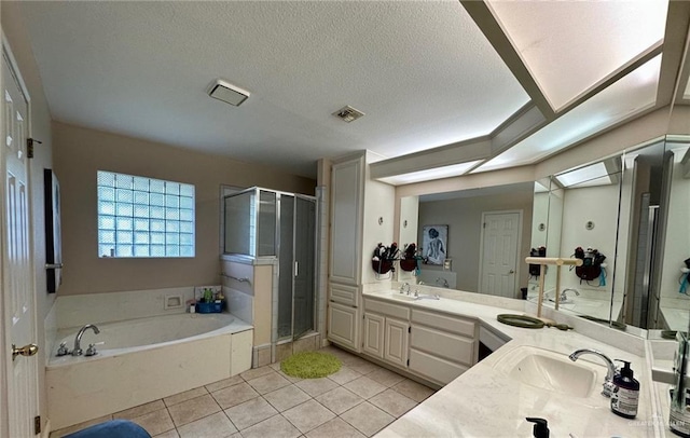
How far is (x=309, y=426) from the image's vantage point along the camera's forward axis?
201cm

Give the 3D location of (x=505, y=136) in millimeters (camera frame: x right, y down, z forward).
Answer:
(1271, -655, 2100)

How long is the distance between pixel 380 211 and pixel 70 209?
3.26 metres

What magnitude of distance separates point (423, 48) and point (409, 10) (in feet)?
0.84

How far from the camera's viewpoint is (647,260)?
4.60ft

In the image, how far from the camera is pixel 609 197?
5.69 ft

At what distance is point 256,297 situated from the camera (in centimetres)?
297

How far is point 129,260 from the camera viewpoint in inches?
116

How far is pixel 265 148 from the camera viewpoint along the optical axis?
3111mm

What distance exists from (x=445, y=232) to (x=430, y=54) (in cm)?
208

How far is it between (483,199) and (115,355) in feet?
12.1

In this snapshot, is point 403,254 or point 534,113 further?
point 403,254

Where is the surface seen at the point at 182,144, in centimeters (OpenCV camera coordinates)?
(-188, -87, 307)

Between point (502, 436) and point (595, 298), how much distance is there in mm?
1529

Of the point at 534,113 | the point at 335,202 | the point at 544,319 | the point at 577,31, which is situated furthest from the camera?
the point at 335,202

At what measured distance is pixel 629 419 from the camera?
0.93 metres

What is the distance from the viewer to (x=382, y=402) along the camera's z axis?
91.7 inches

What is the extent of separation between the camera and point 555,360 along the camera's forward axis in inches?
55.8

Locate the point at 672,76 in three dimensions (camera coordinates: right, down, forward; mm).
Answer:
(1369, -597, 1106)

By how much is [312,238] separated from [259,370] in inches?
63.5

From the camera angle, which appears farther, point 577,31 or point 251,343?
point 251,343

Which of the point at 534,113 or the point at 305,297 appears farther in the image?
the point at 305,297

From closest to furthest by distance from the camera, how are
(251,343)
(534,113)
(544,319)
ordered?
(534,113)
(544,319)
(251,343)
